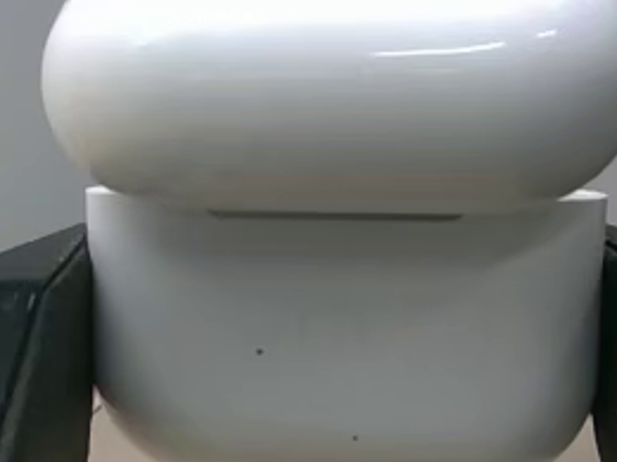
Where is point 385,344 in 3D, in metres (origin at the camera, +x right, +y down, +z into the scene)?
(0.007, 0.011, 0.088)

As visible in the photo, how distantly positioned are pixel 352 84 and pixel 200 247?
2.3 cm

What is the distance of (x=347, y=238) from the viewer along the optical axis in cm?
8.7

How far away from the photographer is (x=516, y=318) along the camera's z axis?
8.7cm

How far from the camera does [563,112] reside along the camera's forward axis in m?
0.074

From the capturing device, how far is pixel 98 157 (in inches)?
3.15

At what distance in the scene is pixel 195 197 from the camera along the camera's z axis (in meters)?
0.082

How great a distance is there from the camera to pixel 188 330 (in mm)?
89

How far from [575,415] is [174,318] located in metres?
0.039

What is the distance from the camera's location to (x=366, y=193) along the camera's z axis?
0.261 ft

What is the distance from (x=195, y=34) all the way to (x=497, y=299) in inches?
1.43

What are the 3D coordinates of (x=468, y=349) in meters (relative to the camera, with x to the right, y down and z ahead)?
(0.015, 0.011, 0.087)

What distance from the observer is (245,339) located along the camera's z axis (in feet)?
0.293

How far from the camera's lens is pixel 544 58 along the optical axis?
7.3cm

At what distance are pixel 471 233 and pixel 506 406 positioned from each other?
0.016 meters

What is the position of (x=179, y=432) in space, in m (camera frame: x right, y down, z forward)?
(-0.013, 0.020, 0.092)

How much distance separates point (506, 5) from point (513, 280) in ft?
0.084

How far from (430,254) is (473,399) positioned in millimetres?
14
